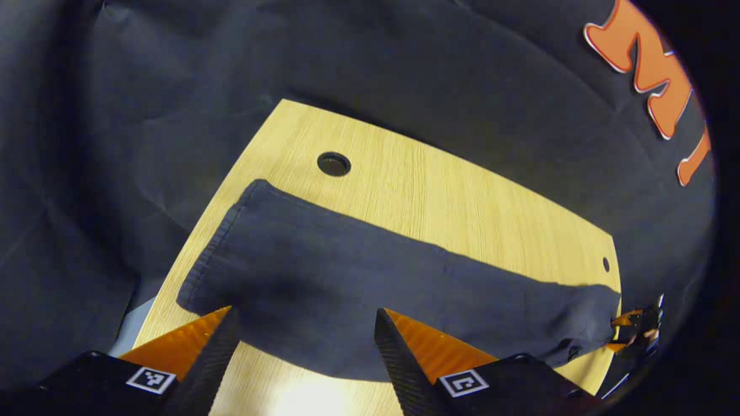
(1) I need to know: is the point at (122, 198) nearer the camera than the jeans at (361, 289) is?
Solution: No
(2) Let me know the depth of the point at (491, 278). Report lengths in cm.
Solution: Depth: 42.0 centimeters.
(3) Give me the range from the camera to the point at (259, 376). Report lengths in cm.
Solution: Approximately 22.3 centimeters.
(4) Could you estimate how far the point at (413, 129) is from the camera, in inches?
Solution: Depth: 22.3 inches.
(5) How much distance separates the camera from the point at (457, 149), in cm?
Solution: About 58.9 centimeters from the camera.
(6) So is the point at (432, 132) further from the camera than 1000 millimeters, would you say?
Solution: No
